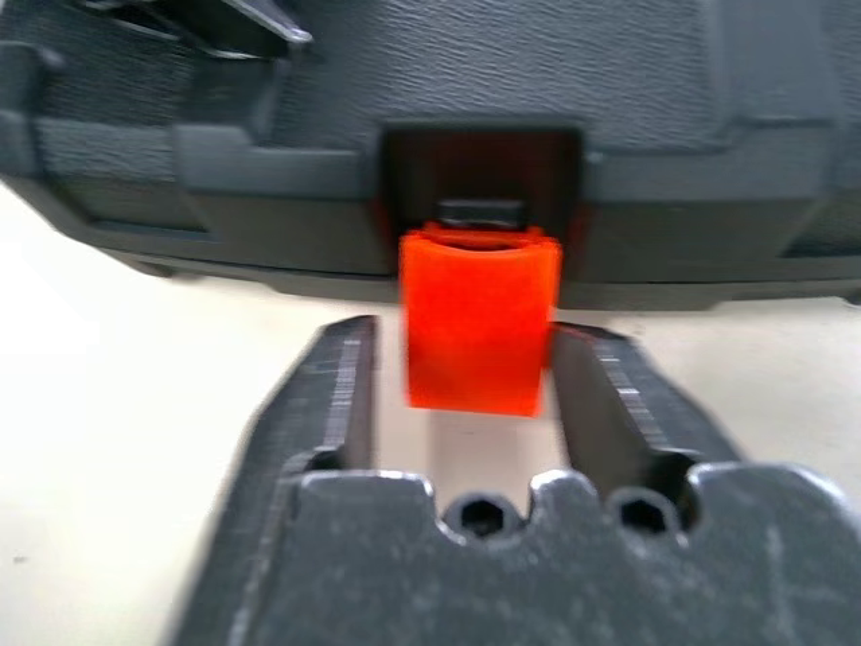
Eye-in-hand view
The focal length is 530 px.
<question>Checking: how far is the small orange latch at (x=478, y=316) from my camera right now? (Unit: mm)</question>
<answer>The camera is 107mm from the small orange latch at (x=478, y=316).</answer>
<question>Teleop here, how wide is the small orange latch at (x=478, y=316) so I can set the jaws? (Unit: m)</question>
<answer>Approximately 0.029m.</answer>
